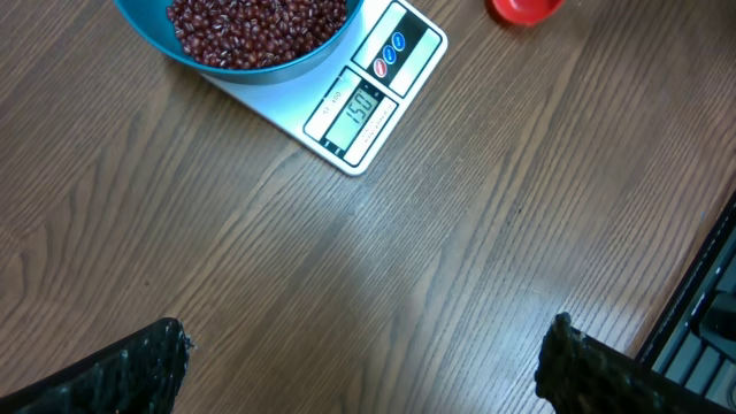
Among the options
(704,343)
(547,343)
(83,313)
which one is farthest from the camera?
(704,343)

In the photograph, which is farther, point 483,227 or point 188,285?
point 483,227

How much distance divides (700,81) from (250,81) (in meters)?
0.425

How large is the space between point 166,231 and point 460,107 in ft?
0.916

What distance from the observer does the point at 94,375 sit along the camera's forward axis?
6.5 cm

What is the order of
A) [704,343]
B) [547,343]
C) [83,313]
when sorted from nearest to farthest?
[547,343], [83,313], [704,343]

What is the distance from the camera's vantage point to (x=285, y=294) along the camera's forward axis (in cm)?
31.7

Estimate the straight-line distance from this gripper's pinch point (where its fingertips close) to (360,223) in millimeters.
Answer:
232

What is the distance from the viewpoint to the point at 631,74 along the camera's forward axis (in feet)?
1.175

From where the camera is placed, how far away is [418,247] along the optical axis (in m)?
0.330

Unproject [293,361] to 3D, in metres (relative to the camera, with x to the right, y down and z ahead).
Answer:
(-0.063, 0.129, 0.314)

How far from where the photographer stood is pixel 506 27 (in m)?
0.350

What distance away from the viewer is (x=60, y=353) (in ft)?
0.982

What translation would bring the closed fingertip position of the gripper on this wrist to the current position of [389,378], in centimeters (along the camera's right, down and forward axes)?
(1.8, 11.3, 22.5)

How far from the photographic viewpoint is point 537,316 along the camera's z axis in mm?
336

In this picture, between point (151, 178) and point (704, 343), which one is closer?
point (151, 178)

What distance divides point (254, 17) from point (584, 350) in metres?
0.284

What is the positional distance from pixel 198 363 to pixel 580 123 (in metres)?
0.402

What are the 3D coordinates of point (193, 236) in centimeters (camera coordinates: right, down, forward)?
(-14.8, 2.4, 31.4)

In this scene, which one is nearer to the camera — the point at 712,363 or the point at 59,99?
the point at 59,99

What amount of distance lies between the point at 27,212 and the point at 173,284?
13.3 centimetres

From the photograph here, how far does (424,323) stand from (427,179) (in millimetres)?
126

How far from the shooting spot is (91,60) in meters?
0.316

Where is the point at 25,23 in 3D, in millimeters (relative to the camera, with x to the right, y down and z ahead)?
(-290, -156, 314)

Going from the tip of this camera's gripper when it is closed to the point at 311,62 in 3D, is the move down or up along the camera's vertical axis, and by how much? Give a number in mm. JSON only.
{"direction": "up", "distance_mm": 135}

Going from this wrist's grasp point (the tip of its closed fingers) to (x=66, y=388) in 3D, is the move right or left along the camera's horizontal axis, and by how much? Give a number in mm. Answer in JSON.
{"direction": "left", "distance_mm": 48}

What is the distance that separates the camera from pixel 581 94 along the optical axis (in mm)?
352
